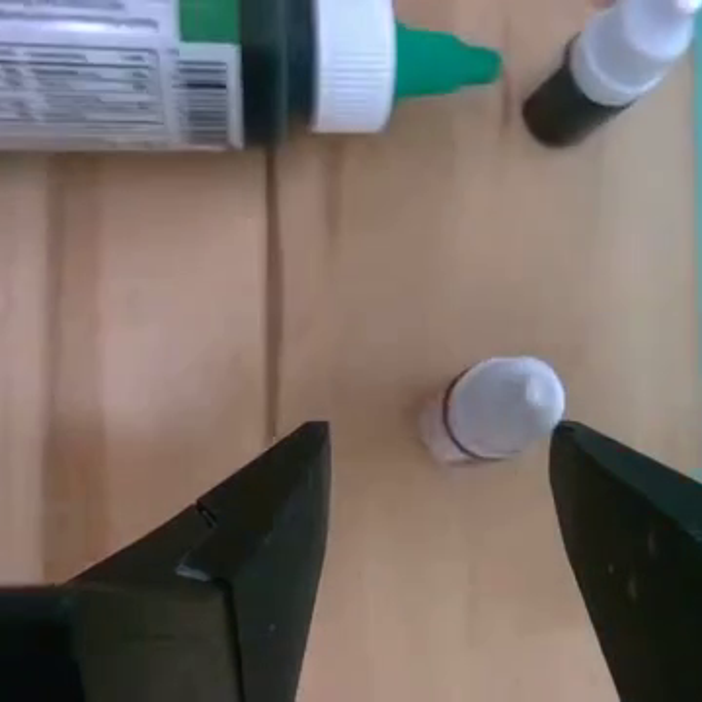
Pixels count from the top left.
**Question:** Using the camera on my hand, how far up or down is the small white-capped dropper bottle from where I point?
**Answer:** Up: 0.5 cm

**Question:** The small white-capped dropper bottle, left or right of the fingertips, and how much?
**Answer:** Right: 0.7 cm

